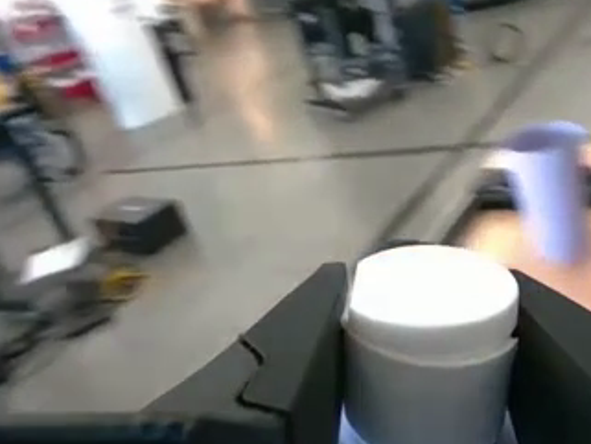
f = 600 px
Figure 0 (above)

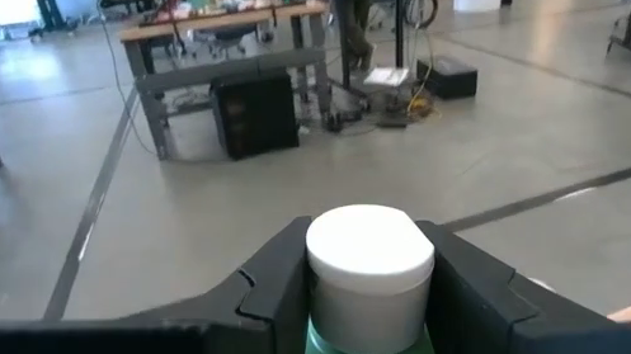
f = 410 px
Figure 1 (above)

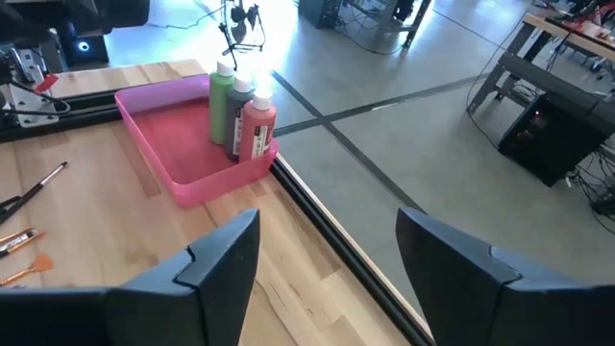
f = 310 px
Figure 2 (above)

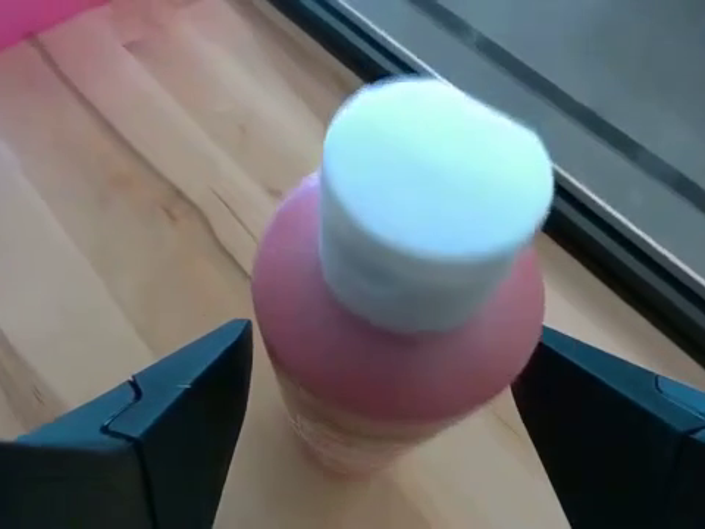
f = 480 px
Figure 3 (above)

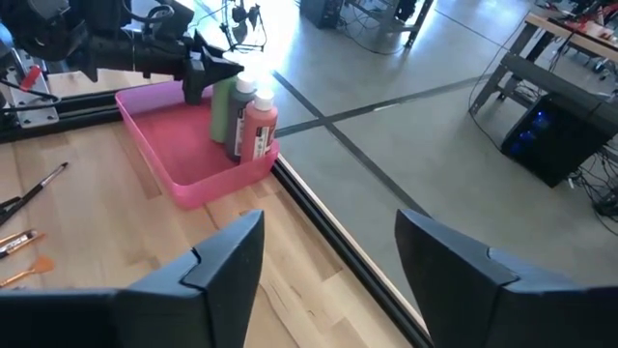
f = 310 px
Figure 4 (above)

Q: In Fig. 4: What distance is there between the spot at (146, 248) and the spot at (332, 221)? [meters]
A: 0.28 m
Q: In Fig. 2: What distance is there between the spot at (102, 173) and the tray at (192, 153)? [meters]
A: 0.14 m
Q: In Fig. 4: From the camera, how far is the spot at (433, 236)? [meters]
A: 0.08 m
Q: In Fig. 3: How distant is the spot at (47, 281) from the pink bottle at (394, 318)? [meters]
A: 0.21 m
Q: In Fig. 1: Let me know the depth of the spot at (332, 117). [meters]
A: 2.83 m
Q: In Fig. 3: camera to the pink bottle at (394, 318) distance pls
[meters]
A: 0.06 m
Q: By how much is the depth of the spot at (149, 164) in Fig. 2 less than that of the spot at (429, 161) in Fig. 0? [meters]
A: 2.67 m
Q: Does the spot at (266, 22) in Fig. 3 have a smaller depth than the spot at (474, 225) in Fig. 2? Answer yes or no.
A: yes
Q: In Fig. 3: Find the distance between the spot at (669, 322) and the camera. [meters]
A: 0.22 m
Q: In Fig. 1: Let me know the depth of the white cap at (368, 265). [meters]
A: 0.08 m
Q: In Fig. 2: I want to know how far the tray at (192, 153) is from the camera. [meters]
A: 0.56 m
